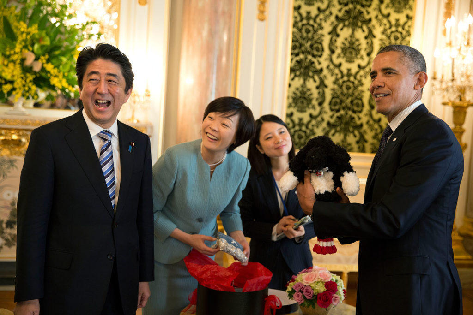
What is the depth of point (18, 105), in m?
4.551
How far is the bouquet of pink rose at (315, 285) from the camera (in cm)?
209.4
